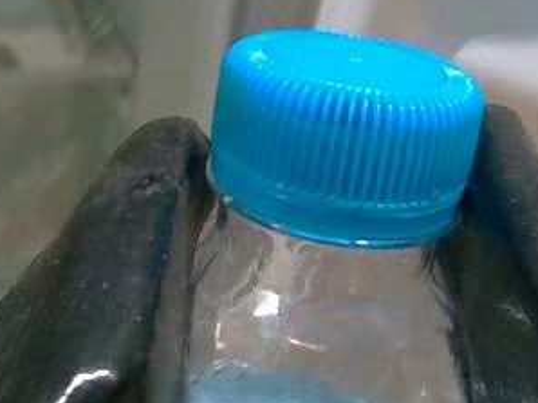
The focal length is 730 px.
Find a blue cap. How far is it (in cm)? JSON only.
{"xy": [347, 134], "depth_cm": 7.3}
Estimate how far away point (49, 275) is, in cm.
6.7
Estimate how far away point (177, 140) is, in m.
0.086
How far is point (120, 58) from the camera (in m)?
0.420
